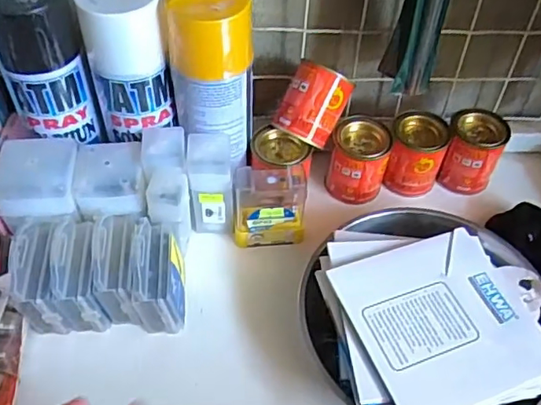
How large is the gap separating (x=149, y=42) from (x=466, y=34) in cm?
29.9

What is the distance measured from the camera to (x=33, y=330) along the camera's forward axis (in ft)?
1.472

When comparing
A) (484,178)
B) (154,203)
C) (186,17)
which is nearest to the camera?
(186,17)

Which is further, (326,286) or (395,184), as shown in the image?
(395,184)

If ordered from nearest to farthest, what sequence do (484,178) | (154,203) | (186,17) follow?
(186,17)
(154,203)
(484,178)

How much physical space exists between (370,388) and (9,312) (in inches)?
10.63

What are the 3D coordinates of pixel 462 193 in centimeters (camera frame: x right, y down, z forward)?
(19.2, -0.9, 56.2)

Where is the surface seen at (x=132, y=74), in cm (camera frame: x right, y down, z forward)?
(-10.9, -10.1, 44.3)

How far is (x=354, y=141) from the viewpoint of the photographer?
530 millimetres

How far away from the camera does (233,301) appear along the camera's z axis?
482 millimetres

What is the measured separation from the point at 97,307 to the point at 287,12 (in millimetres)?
314

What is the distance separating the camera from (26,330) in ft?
1.436

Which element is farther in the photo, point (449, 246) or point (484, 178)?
point (484, 178)

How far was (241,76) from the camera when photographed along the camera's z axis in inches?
17.59

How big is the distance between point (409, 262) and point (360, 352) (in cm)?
8.8

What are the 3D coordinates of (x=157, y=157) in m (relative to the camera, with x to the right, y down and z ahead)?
(-0.092, -0.037, 0.458)

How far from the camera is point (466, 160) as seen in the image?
535 millimetres

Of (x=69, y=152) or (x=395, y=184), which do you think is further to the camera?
(x=395, y=184)

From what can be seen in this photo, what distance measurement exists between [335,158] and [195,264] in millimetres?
164

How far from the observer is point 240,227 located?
50.3 cm

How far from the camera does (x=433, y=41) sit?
1.488 feet

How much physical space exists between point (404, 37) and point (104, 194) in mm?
275

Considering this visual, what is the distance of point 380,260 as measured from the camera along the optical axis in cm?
43.9
